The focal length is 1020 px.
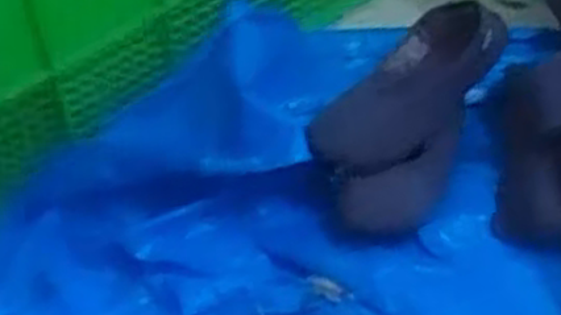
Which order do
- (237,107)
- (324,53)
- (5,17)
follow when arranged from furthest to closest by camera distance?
(324,53)
(237,107)
(5,17)

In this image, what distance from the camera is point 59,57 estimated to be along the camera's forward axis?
3.403 feet

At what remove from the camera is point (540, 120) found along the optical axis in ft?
3.56

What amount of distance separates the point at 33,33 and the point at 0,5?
4.7 centimetres

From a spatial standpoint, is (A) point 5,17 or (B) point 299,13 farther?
(B) point 299,13

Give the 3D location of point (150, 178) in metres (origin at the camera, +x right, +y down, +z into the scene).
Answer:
(-0.134, 0.022, 1.068)

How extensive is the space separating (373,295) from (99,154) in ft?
1.05

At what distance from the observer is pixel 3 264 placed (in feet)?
3.37

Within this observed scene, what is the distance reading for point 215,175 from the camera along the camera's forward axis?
3.506 ft

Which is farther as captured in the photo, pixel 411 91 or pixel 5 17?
pixel 411 91

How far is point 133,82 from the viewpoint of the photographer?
1125mm

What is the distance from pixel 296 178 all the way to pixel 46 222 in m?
0.26

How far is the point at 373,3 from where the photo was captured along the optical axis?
53.71 inches

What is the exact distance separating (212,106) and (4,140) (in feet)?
0.70

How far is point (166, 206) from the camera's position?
1.06 metres

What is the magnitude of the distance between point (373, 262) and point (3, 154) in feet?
1.28

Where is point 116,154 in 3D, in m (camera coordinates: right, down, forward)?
(-0.170, -0.002, 1.078)

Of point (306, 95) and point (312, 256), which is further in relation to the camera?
point (306, 95)

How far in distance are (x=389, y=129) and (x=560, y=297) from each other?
256 millimetres

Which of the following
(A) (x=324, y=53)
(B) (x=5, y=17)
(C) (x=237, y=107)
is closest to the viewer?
(B) (x=5, y=17)

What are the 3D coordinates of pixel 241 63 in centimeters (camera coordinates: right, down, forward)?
(-4.2, -10.1, 111.5)

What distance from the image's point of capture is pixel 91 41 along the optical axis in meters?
1.06

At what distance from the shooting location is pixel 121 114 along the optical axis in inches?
44.09
